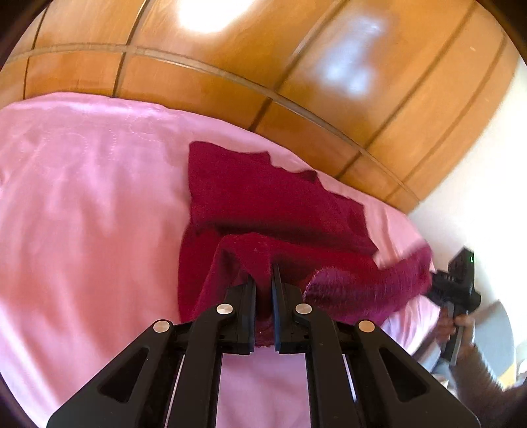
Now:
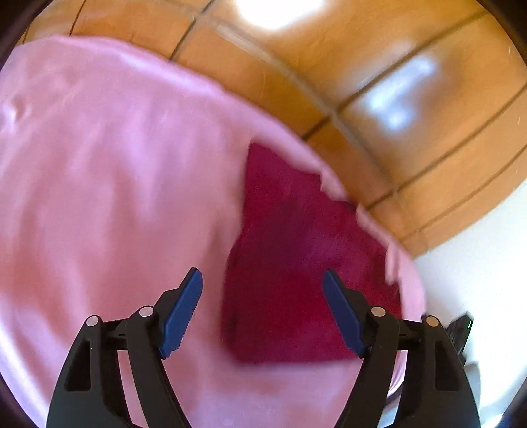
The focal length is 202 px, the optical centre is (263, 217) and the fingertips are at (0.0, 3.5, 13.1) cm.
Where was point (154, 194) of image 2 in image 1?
[113, 209]
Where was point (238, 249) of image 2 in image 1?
[189, 235]
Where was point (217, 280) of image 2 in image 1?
[173, 264]
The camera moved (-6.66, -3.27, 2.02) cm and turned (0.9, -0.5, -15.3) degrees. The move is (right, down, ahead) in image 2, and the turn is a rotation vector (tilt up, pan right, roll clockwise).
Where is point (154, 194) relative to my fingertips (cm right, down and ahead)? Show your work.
In image 1: (113, 209)
Lens distortion: too large to triangulate
Depth by eye ≈ 18.6 cm
Right of the camera ≈ -11.1 cm
Down from the camera ≈ -2.3 cm
Offset = (right, down, depth) − fingertips = (-11.1, -2.3, 18.6) − (0.0, 3.5, 13.1) = (-11.1, -5.8, 5.5) cm
Is that point where the fingertips would close? no
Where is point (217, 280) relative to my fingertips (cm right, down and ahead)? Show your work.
In image 1: (173, 264)
Lens distortion: too large to triangulate
Depth by eye ≈ 19.0 cm
Right of the camera ≈ -4.6 cm
Down from the camera ≈ 6.3 cm
Offset = (right, down, depth) − fingertips = (-4.6, 6.3, 19.0) − (0.0, 3.5, 13.1) = (-4.6, 2.8, 5.9) cm
Is that point where the fingertips would close? no
